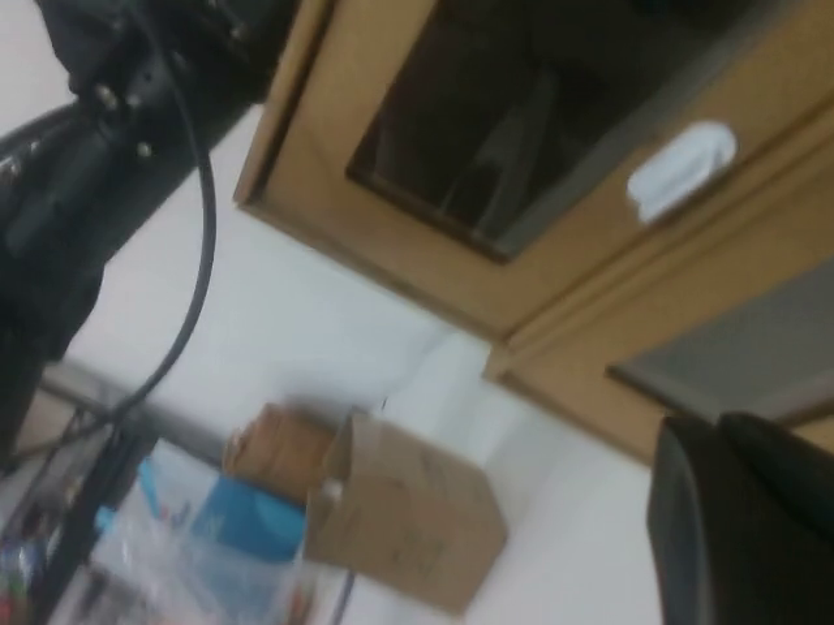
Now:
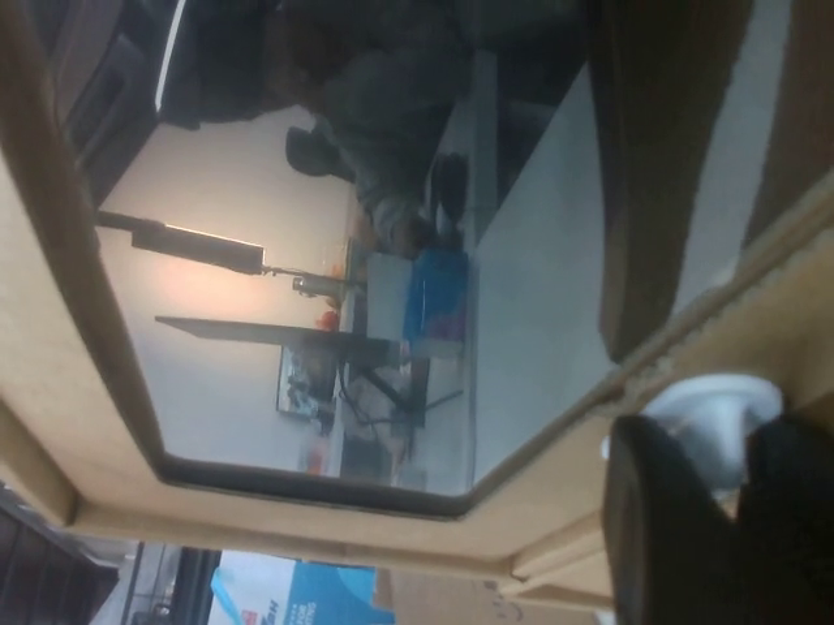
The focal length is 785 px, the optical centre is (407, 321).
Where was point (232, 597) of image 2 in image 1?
[155, 485]
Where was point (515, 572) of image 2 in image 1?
[509, 342]
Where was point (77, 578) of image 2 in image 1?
out of view
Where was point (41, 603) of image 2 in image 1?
out of view
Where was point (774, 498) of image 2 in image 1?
on the gripper
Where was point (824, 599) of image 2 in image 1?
on the gripper
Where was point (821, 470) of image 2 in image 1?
on the gripper
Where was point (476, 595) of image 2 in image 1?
[416, 470]
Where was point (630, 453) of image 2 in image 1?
on the gripper
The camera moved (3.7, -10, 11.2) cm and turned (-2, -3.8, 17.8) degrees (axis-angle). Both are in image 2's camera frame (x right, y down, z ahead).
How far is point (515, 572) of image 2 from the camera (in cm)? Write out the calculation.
In image 1: (509, 342)
Lens distortion: small
Without the rotation = (509, 342) rotated by (2, 3.8, -17.8) degrees = (559, 274)
Disparity in y = 274 − 572 = -298 px
Pixels from centre = 274 − 321 = -47 px
Depth = (focal length × move down − pixels from centre × move ahead) / disparity = (785 × (-10) − (-47) × 11.2) / (-298) = (-7850 − (-526.4)) / (-298) = -7323.6 / (-298) = 24.6 cm
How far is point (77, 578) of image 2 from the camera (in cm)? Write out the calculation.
In image 1: out of view, so can't triangulate
Depth by eye ≈ 274.9 cm
